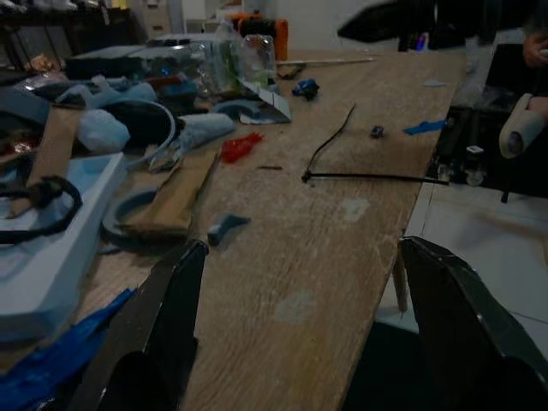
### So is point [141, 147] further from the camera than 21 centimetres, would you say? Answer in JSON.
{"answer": true}

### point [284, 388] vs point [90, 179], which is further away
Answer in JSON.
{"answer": "point [90, 179]"}

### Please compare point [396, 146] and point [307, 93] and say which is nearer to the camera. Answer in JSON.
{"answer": "point [396, 146]"}

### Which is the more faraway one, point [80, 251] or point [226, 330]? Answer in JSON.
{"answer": "point [80, 251]"}

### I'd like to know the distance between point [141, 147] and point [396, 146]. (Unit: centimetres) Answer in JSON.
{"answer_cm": 27.0}

